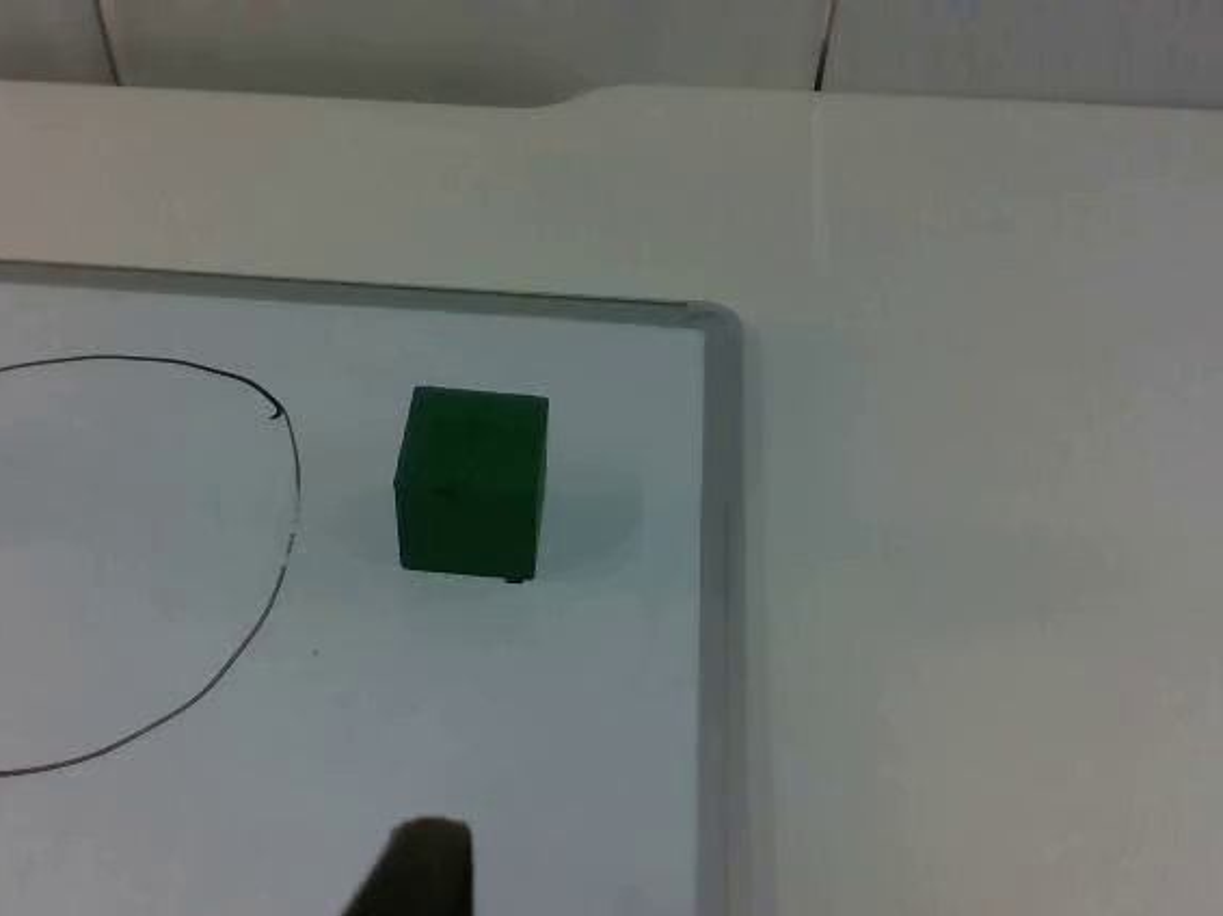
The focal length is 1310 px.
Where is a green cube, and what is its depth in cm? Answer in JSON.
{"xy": [472, 465], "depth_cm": 45.3}
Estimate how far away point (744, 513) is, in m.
0.513
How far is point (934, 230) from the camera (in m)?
0.639
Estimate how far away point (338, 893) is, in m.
0.402
